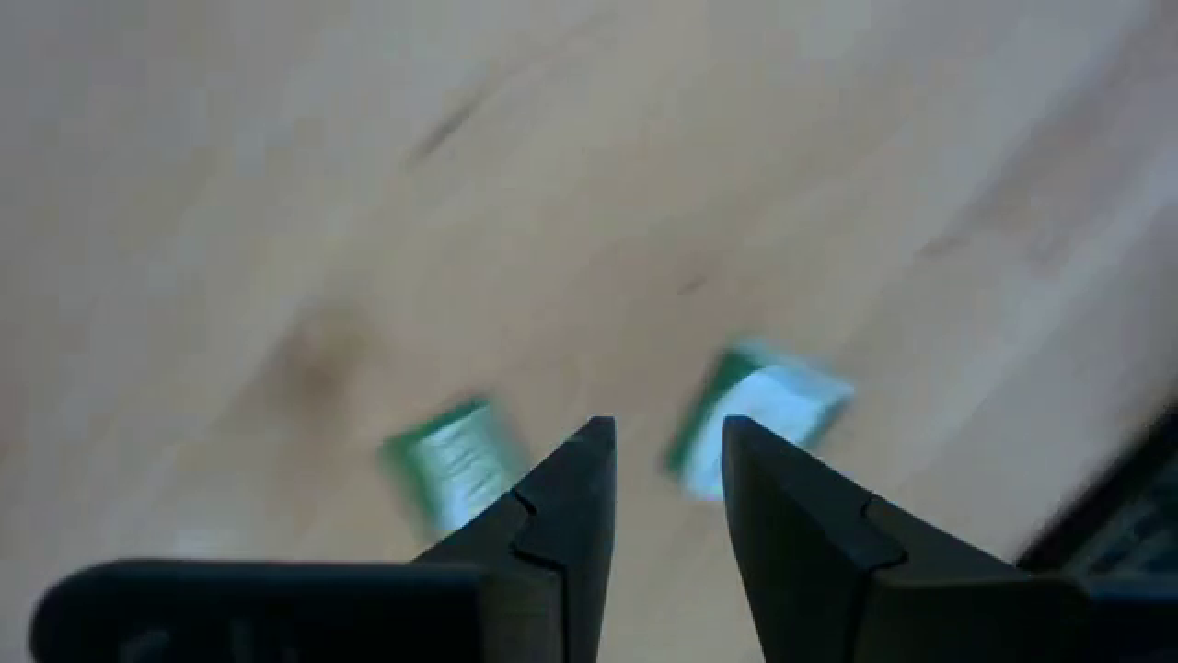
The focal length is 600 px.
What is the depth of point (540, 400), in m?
0.195
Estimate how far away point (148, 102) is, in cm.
18.3
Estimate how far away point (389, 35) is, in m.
0.181
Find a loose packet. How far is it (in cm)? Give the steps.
Location: (448, 459)
Edge pixels: (411, 492), (506, 429)
Size in pixels = √((506 - 411)² + (492 - 429)²) = 114 px
Physical size ≈ 3.9 cm
Distance = focal length · physical size / size in pixels = 600 · 3.9 / 114 = 20.5 cm
